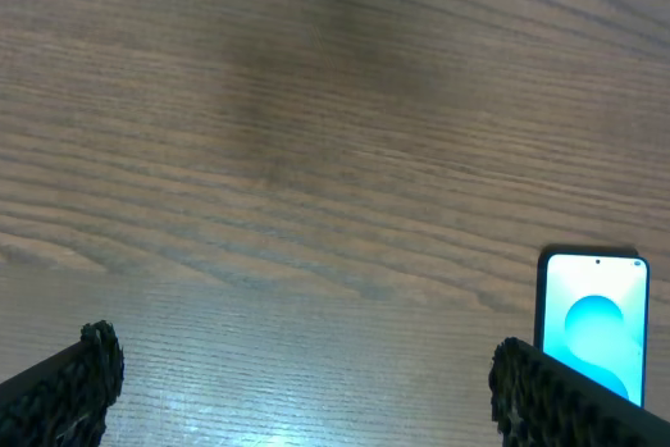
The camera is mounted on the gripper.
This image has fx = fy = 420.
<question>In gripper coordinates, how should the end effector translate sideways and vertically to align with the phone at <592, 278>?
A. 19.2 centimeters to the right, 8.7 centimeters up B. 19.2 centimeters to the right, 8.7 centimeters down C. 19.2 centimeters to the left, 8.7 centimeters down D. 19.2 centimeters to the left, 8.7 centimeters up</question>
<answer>B</answer>
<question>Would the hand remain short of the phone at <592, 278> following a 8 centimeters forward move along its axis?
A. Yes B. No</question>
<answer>A</answer>
